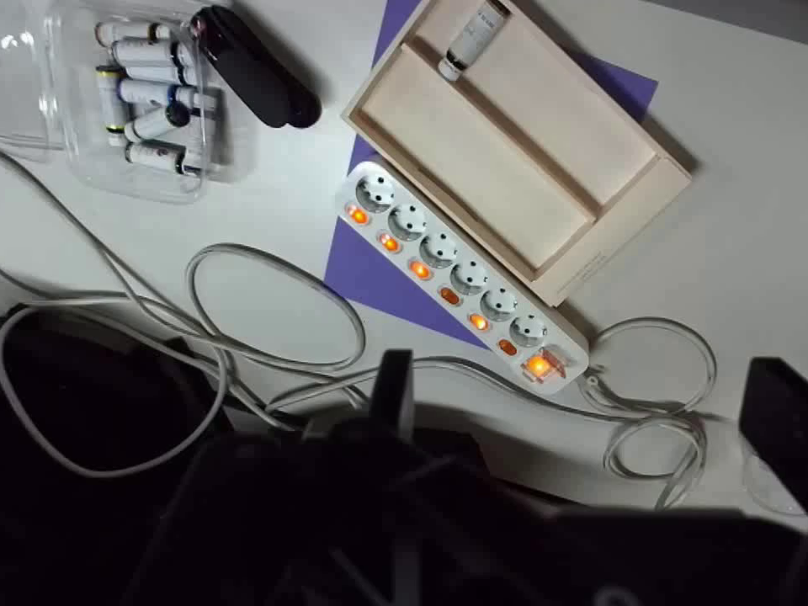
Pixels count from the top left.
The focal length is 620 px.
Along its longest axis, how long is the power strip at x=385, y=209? Probably 31.3 cm.
